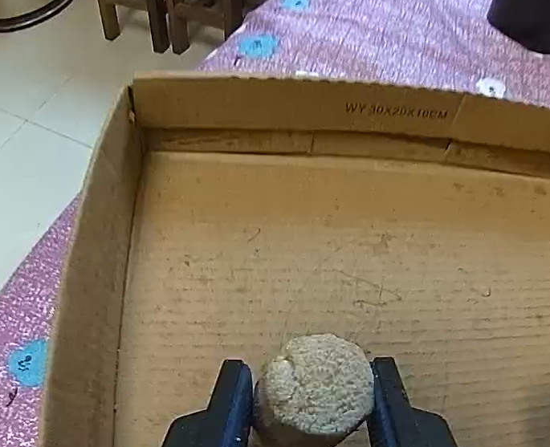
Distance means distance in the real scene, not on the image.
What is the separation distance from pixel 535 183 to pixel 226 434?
0.617ft

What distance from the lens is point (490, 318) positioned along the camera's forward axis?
6.50 inches

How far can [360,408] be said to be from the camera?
99 millimetres

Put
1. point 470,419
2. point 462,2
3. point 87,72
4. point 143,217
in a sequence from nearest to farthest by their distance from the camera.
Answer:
point 470,419 → point 143,217 → point 462,2 → point 87,72

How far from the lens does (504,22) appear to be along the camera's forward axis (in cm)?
27.8

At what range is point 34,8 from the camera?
1544mm

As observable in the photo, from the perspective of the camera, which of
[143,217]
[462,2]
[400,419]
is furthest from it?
[462,2]

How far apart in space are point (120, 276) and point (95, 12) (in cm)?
175.3

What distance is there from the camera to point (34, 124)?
1283 mm

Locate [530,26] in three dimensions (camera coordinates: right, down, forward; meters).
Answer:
(0.160, -0.128, 0.267)

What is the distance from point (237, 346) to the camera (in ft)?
0.50

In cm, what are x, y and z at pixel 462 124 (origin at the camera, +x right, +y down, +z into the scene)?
(7.5, -4.1, 18.7)

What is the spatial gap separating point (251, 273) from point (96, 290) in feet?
0.18

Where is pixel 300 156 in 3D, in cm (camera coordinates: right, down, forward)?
(1.0, -2.7, 19.8)

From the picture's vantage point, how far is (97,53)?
146.3cm

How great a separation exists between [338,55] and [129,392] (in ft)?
0.61

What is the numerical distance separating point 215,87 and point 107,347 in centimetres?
9.5

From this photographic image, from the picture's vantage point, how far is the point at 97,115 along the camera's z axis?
4.279 feet

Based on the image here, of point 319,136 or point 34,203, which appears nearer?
point 319,136

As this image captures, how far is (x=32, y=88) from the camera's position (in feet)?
4.51

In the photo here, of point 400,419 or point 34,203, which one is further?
point 34,203

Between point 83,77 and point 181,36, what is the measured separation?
32.7cm
